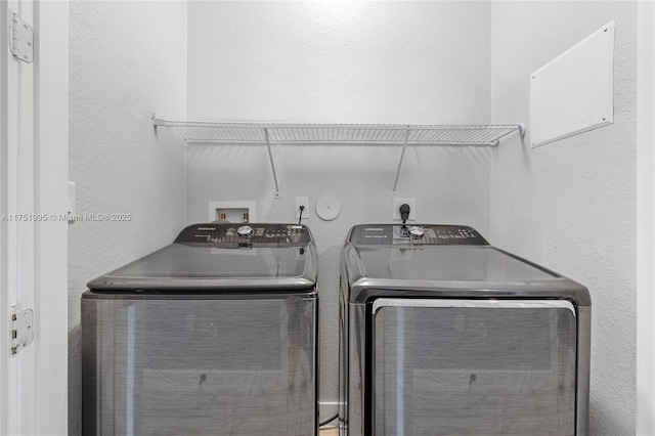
Q1. Estimate the distance from the camera to pixel (x=363, y=51). Report lengths in cm.
A1. 201

Q2. Estimate the distance from the camera to the white wire shelving rack. Report lengths in cm.
A2. 194

Q3. Estimate the distance from the camera to the dryer control panel at (x=417, y=234). Report lengths in cm.
A3. 176

Q4. Estimate the distance from the camera to the washer control panel at (x=246, y=234). Report lengths in cm.
A4. 173

